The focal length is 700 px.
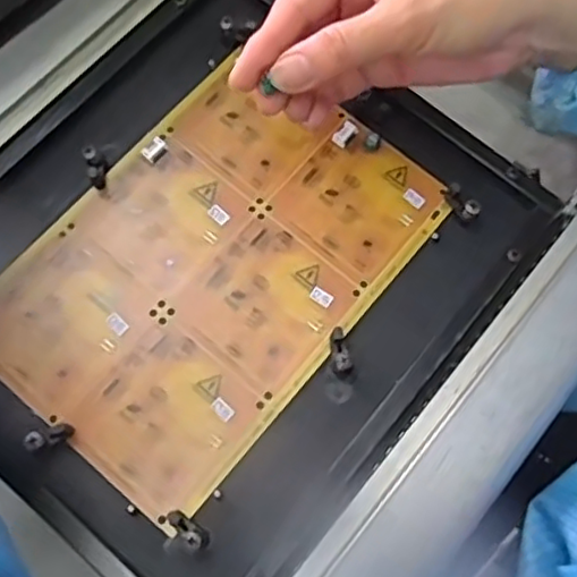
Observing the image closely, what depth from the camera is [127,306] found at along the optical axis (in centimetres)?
33.4

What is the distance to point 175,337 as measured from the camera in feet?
1.084

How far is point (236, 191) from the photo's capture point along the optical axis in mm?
354

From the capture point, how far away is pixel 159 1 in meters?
0.381

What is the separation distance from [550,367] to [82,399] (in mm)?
219

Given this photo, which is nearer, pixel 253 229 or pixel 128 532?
pixel 128 532

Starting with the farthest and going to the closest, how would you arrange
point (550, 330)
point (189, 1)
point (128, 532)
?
1. point (189, 1)
2. point (550, 330)
3. point (128, 532)

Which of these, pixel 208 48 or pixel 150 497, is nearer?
pixel 150 497

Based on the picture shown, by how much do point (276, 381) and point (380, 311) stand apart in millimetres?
61

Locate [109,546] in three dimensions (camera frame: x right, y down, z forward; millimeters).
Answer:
(-76, 110, 301)

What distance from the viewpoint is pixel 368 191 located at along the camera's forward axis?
0.355 m

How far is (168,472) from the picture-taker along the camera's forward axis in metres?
0.312

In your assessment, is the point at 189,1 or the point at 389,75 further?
the point at 189,1

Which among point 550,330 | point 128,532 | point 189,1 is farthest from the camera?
point 189,1

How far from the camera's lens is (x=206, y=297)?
0.336 m

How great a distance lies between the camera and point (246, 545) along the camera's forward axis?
0.302m

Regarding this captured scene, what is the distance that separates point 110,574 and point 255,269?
149 millimetres

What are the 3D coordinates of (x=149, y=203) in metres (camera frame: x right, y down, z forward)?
(-0.070, -0.042, 0.351)

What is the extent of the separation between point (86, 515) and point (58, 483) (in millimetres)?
19

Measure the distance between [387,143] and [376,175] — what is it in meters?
0.019

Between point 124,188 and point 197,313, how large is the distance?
0.076 m

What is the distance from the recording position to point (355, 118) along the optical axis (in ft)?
1.194

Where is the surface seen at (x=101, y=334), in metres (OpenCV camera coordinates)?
(-0.087, 0.022, 0.329)
